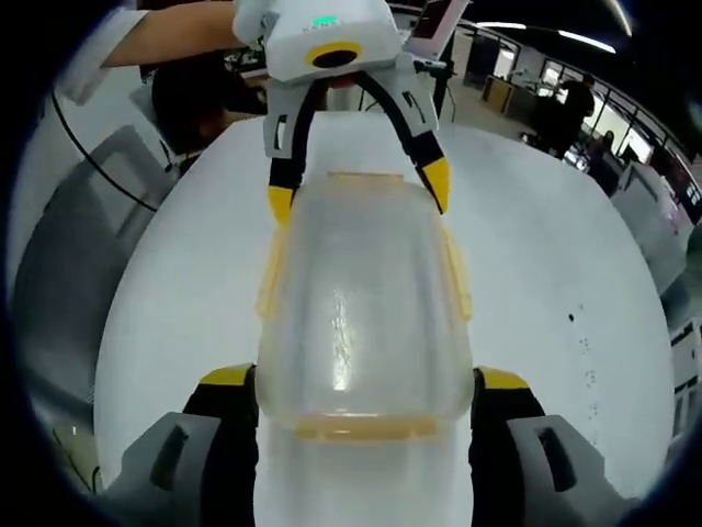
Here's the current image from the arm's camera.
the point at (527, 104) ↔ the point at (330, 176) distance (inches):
209.7
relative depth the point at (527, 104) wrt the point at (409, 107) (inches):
107.0
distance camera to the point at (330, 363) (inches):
3.9
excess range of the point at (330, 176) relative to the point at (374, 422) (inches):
3.4
